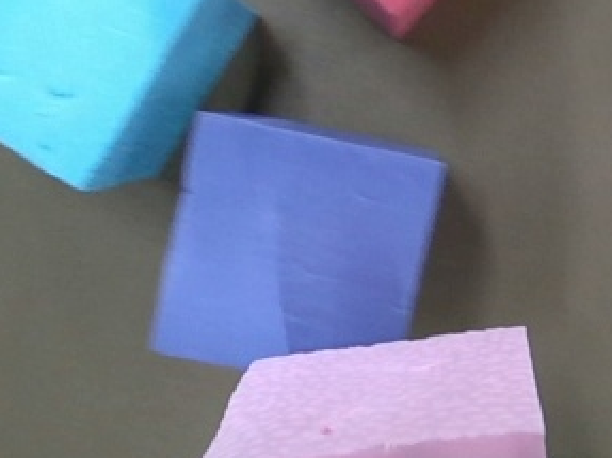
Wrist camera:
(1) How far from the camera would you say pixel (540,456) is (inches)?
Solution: about 4.8 inches
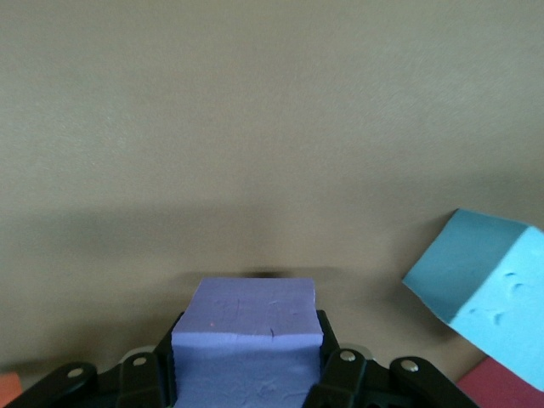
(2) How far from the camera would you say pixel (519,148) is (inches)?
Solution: about 7.9 inches
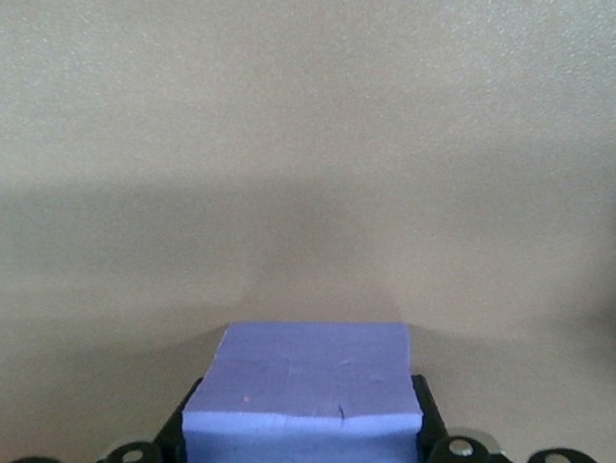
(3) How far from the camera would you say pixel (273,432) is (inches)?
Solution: about 4.8 inches
